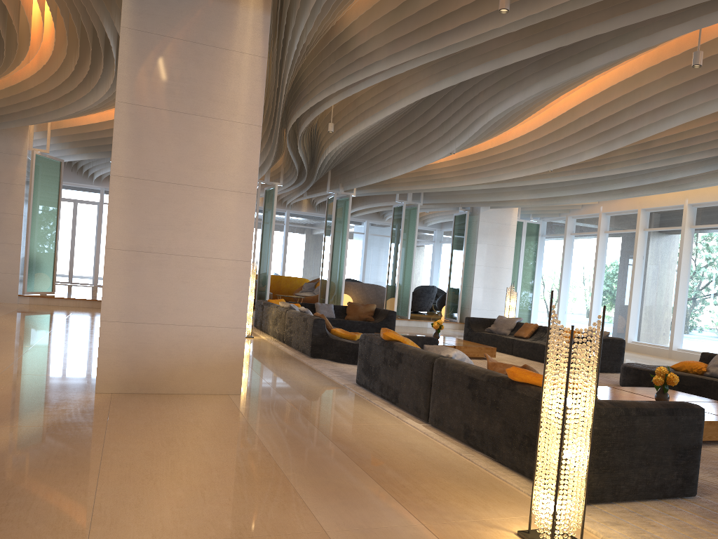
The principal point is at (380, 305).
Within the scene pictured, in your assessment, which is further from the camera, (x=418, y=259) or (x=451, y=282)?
(x=418, y=259)

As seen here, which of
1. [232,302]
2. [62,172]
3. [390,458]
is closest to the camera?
[390,458]

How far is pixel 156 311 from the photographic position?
18.1 feet

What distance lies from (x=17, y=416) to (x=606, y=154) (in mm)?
10189

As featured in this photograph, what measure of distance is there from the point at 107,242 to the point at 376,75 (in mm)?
3735

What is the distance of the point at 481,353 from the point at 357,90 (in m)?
4.80

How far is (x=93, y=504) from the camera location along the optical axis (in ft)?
9.66

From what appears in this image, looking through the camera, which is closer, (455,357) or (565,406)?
(565,406)

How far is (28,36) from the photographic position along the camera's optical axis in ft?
28.3

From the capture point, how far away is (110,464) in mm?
3535

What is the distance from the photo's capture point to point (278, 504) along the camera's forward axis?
124 inches

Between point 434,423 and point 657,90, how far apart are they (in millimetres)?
5279

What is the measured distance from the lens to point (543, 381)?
297 centimetres

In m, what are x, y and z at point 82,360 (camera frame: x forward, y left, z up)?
(7.00, 3.36, -0.62)

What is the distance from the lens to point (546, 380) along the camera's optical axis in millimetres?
2948

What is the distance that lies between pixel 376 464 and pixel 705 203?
1249cm

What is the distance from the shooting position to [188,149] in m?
5.52

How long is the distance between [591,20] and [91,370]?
5.86 metres

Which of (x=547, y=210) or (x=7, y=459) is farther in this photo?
(x=547, y=210)

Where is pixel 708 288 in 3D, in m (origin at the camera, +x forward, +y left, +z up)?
(13.55, -7.15, 0.38)

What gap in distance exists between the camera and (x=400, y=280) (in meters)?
17.9

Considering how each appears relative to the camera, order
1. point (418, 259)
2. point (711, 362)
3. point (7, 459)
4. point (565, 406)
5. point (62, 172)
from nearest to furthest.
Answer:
point (565, 406)
point (7, 459)
point (711, 362)
point (62, 172)
point (418, 259)

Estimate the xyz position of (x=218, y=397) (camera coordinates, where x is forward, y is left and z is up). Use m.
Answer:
(5.63, 1.47, -0.83)
